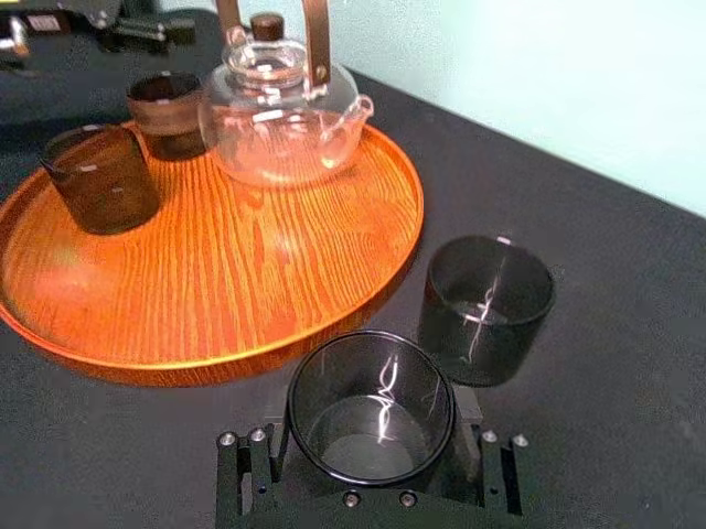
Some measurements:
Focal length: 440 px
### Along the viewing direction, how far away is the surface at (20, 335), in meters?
0.270 meters

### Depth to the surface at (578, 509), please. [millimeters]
198 millimeters

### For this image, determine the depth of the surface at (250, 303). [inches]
11.1 inches

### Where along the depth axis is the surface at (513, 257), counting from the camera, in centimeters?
24.6 centimeters

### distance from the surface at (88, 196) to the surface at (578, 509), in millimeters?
352 millimeters

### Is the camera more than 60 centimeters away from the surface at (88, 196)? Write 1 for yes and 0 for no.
0

